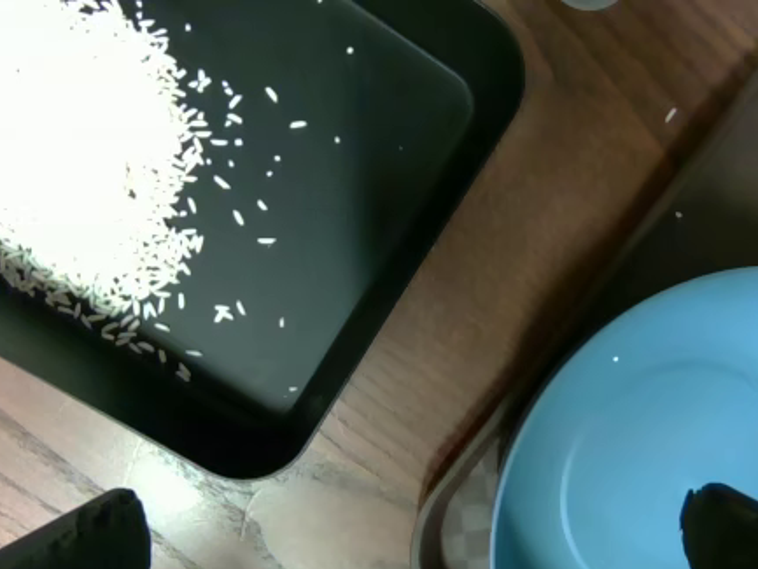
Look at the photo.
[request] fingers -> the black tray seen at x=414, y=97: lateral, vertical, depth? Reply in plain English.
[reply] You'd move 0.0 inches to the right, 2.0 inches up and 6.8 inches forward.
